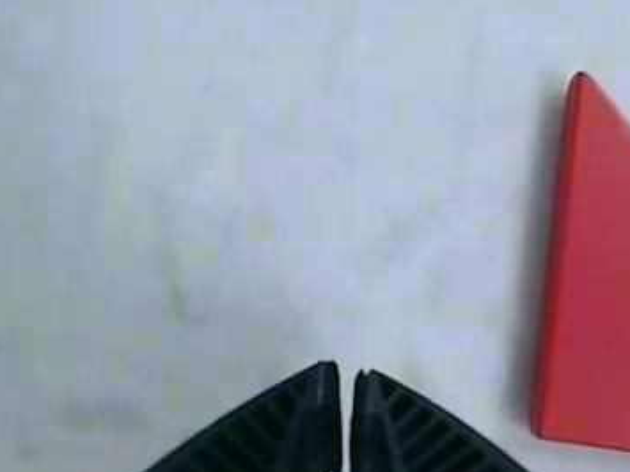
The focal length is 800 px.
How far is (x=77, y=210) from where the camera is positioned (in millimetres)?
161

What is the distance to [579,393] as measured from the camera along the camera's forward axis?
0.142m

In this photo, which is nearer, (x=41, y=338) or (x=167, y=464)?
(x=167, y=464)

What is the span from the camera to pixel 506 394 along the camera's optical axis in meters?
0.148

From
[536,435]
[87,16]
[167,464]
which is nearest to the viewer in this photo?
[167,464]

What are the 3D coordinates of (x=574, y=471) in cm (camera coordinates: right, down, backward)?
(4.8, 4.3, -14.6)

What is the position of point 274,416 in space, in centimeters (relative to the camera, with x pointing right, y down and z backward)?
(-0.6, 2.5, -11.3)

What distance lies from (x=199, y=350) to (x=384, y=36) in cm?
7.1

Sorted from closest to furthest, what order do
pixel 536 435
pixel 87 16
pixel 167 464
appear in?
pixel 167 464, pixel 536 435, pixel 87 16

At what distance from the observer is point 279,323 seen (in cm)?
15.4

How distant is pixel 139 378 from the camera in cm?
15.5

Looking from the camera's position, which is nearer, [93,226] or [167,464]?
[167,464]

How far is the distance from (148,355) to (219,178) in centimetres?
3.7

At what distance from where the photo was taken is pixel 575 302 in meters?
0.145

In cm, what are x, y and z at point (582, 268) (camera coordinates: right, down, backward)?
(4.9, 0.6, -14.5)

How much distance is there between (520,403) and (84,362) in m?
0.083

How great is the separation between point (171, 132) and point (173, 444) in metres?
0.060

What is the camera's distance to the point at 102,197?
0.527ft

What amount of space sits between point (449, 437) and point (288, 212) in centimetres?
6.3

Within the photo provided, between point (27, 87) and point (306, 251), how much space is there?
2.56 inches

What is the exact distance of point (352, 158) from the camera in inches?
6.18

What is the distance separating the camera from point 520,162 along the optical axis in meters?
0.154
